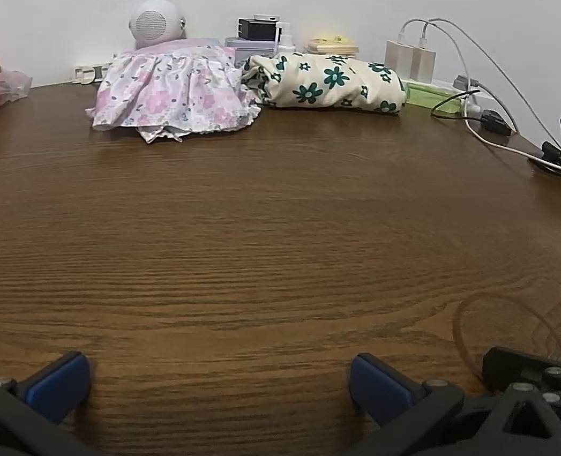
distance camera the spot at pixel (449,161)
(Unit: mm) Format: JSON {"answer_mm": 380}
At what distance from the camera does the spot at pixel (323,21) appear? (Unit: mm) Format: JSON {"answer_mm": 614}
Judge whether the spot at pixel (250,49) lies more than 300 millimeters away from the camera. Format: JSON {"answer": true}
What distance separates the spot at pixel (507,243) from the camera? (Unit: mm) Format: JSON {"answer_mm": 264}
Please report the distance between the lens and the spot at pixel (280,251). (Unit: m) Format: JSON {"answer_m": 0.224}
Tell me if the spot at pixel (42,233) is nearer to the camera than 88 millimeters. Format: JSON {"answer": false}
